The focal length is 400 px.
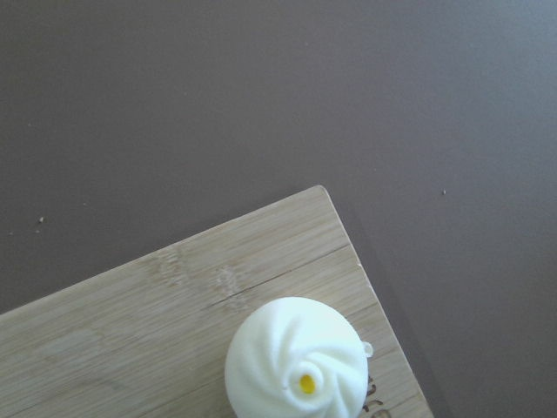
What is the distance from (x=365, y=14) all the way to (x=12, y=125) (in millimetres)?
210

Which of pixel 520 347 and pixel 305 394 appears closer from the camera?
pixel 305 394

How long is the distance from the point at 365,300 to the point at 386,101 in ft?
0.387

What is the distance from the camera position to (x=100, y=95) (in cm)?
22.0

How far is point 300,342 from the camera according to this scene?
0.503 feet

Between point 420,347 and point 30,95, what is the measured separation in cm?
24.5

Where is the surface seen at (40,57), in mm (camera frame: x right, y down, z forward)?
(-130, -84, 220)

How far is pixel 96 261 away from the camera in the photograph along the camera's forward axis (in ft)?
0.659

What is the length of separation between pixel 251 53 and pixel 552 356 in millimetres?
236

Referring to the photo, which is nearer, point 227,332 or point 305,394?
point 305,394

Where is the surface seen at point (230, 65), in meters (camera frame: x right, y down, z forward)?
(-0.028, -0.083, 0.232)

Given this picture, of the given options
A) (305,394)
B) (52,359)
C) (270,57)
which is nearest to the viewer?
(305,394)

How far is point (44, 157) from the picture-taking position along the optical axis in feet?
0.686

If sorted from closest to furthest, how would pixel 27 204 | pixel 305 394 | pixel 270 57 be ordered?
pixel 305 394, pixel 27 204, pixel 270 57

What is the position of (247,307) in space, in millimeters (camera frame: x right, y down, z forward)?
(-14, 44, 186)

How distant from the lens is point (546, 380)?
0.213 meters

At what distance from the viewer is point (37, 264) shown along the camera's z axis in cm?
19.8

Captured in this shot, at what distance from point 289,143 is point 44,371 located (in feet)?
0.523

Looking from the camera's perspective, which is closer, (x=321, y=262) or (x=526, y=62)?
(x=321, y=262)

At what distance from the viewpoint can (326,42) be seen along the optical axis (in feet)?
0.794

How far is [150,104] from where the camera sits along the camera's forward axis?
222mm

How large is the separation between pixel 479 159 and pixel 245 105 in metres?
0.139

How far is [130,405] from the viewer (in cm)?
17.3
